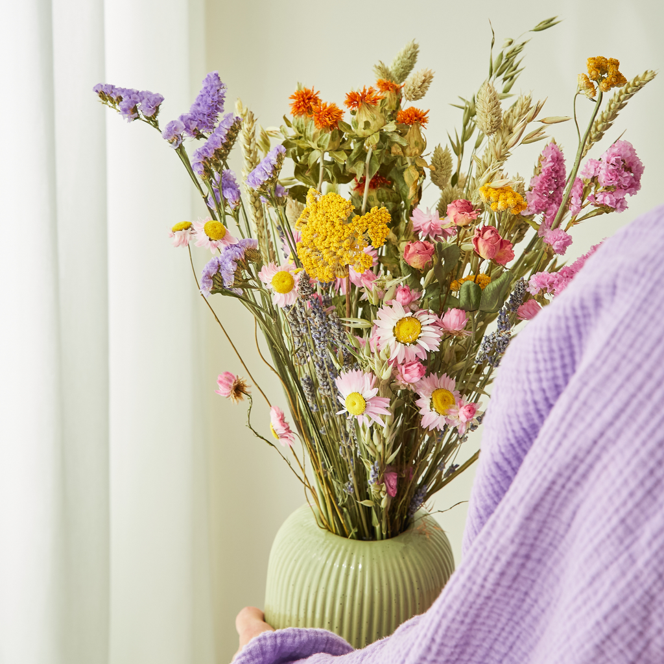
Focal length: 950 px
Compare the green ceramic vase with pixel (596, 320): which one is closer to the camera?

Pixel (596, 320).

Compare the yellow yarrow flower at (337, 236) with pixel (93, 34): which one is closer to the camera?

The yellow yarrow flower at (337, 236).

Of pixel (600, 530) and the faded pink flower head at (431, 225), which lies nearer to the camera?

Looks like pixel (600, 530).

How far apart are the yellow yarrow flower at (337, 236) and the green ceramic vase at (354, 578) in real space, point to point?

Straight line: 31.6 cm.

